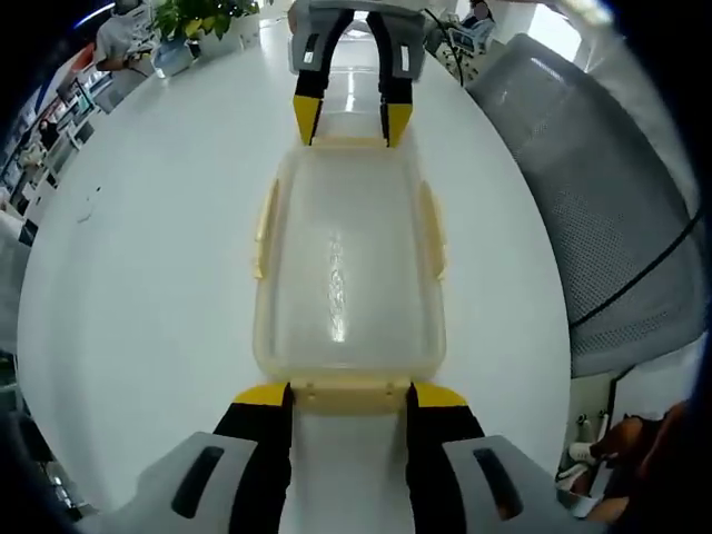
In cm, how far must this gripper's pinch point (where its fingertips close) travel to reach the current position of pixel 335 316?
3.0

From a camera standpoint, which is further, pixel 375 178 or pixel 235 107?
pixel 235 107

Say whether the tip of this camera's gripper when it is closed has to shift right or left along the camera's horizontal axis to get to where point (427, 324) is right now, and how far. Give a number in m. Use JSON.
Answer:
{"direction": "right", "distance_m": 0.049}

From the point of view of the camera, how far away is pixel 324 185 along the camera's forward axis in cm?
17.1

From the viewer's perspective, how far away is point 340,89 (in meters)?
0.233

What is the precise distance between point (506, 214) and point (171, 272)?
28.5cm

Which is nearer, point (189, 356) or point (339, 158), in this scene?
point (189, 356)

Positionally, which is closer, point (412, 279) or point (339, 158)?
point (412, 279)

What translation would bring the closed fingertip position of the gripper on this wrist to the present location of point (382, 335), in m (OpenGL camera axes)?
(0.020, 0.015, -0.010)

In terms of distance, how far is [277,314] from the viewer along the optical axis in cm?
13.7

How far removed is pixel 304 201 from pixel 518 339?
18.9 centimetres

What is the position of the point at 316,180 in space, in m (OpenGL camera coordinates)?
(-0.028, 0.074, -0.173)

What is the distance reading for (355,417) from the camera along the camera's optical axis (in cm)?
11.7

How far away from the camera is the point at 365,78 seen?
0.822ft

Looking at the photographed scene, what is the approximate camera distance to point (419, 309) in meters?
0.140

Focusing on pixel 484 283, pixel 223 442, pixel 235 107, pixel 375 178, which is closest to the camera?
pixel 223 442

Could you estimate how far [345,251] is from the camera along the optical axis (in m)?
0.152

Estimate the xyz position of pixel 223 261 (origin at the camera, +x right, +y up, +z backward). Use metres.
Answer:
(-0.091, 0.009, -0.148)

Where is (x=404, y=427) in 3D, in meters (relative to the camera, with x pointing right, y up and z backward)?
(0.030, -0.090, -0.115)

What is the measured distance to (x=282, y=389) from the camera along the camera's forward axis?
3.85 inches

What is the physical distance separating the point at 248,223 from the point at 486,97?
39.6cm

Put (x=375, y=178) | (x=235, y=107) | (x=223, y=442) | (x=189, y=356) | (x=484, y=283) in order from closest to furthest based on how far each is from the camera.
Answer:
(x=223, y=442), (x=189, y=356), (x=484, y=283), (x=375, y=178), (x=235, y=107)

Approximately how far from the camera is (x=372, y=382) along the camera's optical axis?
0.111 m

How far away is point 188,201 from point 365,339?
0.189m

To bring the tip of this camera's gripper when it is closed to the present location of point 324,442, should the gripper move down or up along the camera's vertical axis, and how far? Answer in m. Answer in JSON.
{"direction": "down", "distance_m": 0.047}

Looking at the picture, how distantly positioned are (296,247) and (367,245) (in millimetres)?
47

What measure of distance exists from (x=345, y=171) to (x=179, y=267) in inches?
5.97
